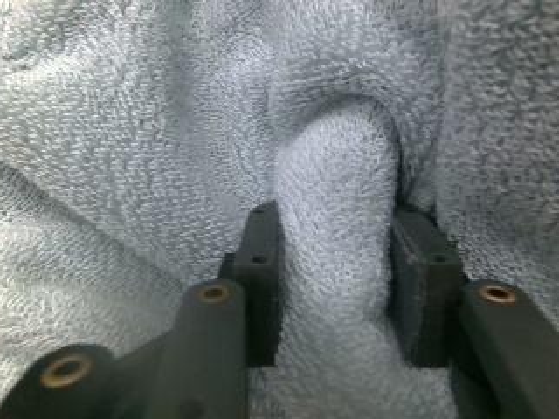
Operator: Find the real distance, not the image one, between the surface at <117, 109> and the blue towel at <102, 131>. Answer in mm. Leave out the unit.
Robot: 9
Operator: Work out how far the surface at <551, 238> is from the camera's viewpoint. Answer in mm. Leave out the unit.
Robot: 86
Operator: How far does the camera sit from the surface at <236, 81>? Answer in mm. Leave out the unit.
Robot: 142
Operator: camera to the surface at <117, 109> distance pls
Answer in mm. Leave out the unit.
Robot: 129
Operator: What distance separates the surface at <516, 51> from the surface at <551, 238>? Answer in mm. Leave out the unit.
Robot: 44
Operator: which is deeper the blue towel at <102, 131> or the surface at <516, 51>
Robot: blue towel at <102, 131>
Operator: Measured from the camera, is the surface at <107, 267> farther than the surface at <308, 114>?
Robot: yes
Operator: The surface at <142, 224> is how far from the camera? Answer in mm. Leave out the unit.
Robot: 132
